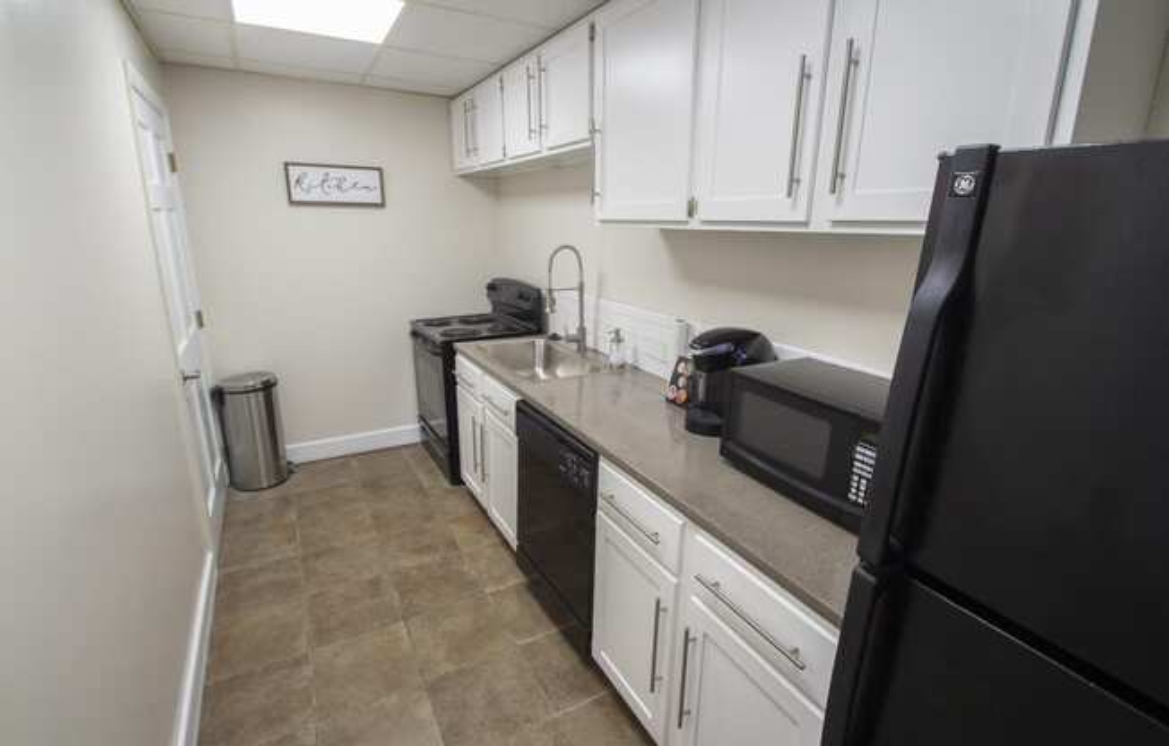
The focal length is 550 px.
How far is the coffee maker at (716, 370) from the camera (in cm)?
182.8
